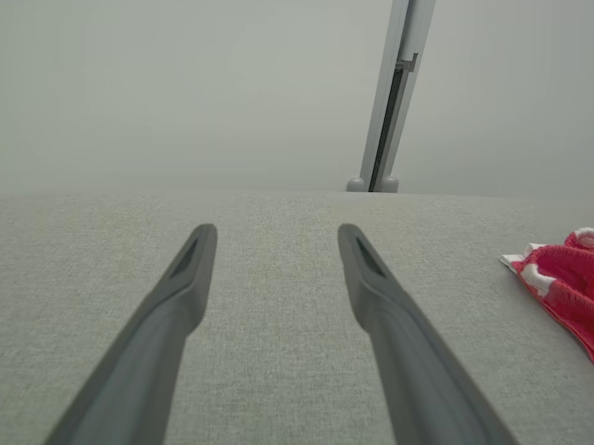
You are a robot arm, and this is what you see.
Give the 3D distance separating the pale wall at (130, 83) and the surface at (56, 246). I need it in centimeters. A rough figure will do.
Just about 50 cm.
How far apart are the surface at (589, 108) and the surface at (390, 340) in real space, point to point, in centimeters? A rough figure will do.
About 97 cm apart.
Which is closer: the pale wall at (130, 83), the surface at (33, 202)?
The surface at (33, 202), it seems.
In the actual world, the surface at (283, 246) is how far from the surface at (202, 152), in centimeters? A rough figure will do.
Best guess: 51 cm.
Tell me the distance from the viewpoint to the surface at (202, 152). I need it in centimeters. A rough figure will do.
I'd estimate 73 cm.
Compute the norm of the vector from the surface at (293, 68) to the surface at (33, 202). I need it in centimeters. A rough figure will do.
Somewhere around 51 cm.
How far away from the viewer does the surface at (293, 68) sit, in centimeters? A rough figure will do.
Its depth is about 65 cm.
